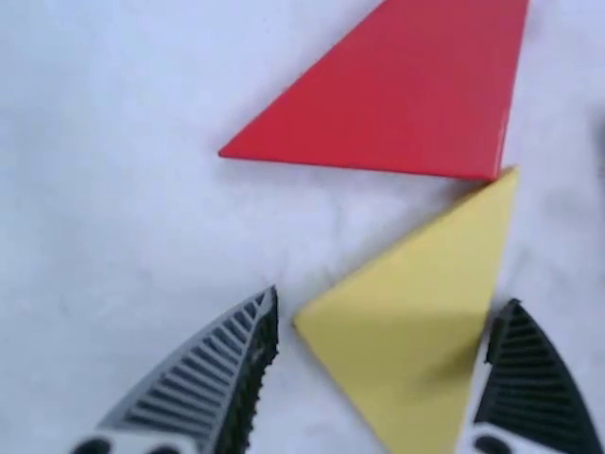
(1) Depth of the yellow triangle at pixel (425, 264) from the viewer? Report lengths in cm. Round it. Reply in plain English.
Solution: It's 12 cm away.
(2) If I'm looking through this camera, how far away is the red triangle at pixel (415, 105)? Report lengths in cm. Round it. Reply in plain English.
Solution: 10 cm, roughly.
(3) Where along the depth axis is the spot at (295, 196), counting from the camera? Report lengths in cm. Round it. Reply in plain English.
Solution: The spot at (295, 196) sits about 12 cm away.
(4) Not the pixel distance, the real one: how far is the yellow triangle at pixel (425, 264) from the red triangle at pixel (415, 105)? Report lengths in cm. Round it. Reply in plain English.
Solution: Roughly 4 cm.
